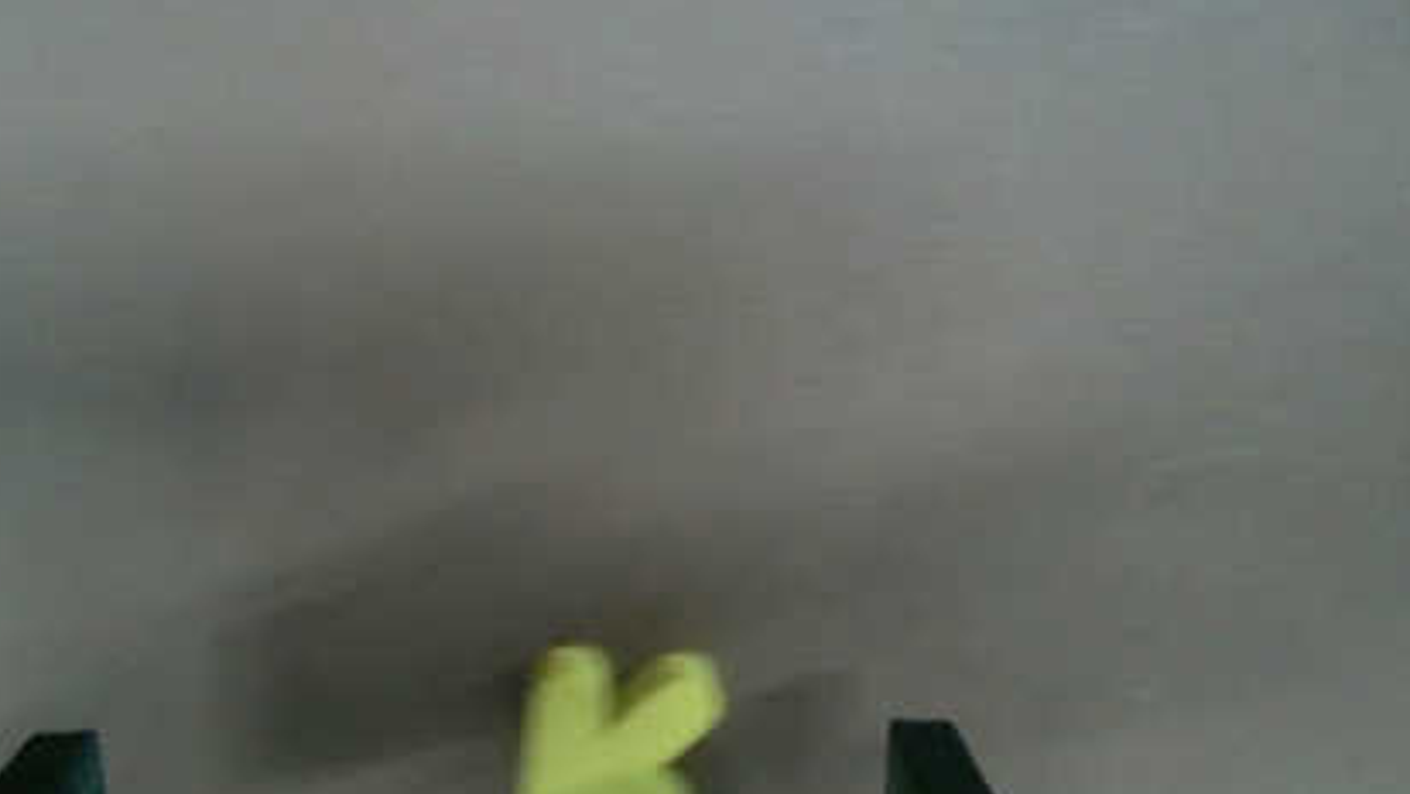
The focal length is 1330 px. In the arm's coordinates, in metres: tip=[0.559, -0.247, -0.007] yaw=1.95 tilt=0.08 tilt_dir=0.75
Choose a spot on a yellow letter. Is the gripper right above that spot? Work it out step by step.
Yellow letter: at (600, 751)
Where the gripper would land: (502, 744)
Offset right in the image ~ 0.012 m
Offset up in the image ~ 0.003 m
Image right, in the arm's axes = (cos(yaw), sin(yaw)) = (cos(1.95), sin(1.95)) = (-0.370, 0.929)
Image up, in the arm's axes = (-sin(yaw), cos(yaw)) = (-0.929, -0.370)
Move = offset right * image right + offset up * image up = 0.012 * (-0.370, 0.929) + 0.003 * (-0.929, -0.370) = (-0.007, 0.010) m
Goal = tip + move = (0.559, -0.247) + (-0.007, 0.010) = (0.552, -0.237) m
Distance to move = sqrt((-0.007)**2 + 0.010**2) = 0.012 m
Lined up (within 0.02 m)? 0.012 < 0.02, so yes
